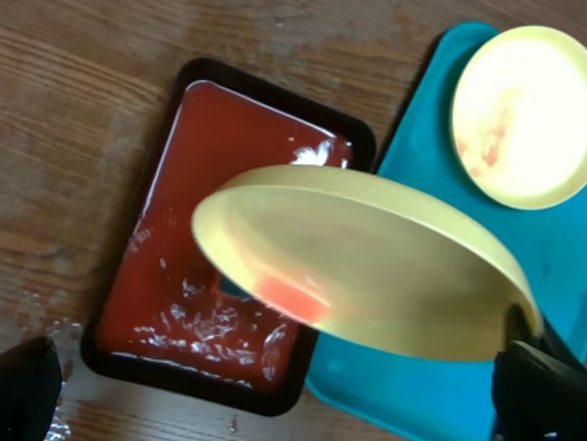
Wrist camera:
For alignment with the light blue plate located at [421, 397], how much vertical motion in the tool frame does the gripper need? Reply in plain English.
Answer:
That's 30.1 centimeters down, gripper frame.
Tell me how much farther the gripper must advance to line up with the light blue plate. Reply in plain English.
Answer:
Around 24.8 centimeters forward.
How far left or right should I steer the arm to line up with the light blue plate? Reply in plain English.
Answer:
About 14.5 centimeters to the right.
